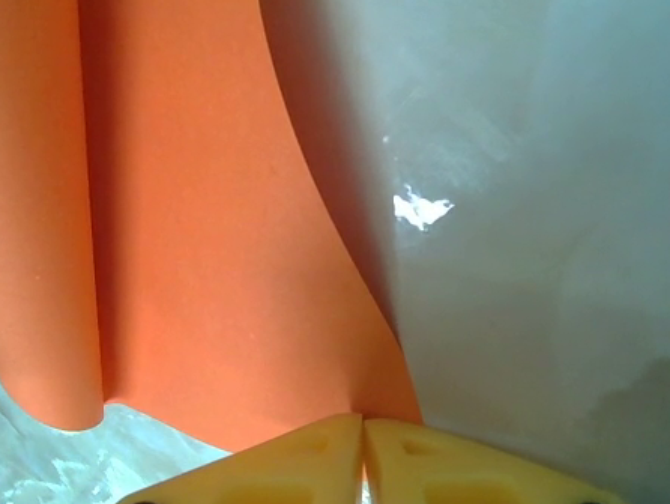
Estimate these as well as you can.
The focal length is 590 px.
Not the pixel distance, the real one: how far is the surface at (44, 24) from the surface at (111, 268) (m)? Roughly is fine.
around 0.05m
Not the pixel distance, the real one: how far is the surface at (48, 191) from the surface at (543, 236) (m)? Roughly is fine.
around 0.07m
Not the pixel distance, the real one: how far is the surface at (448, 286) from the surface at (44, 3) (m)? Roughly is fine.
around 0.06m
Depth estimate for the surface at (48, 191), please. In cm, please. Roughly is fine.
around 9cm
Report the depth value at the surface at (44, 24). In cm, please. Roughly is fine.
around 7cm
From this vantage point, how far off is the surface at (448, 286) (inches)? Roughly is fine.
around 3in
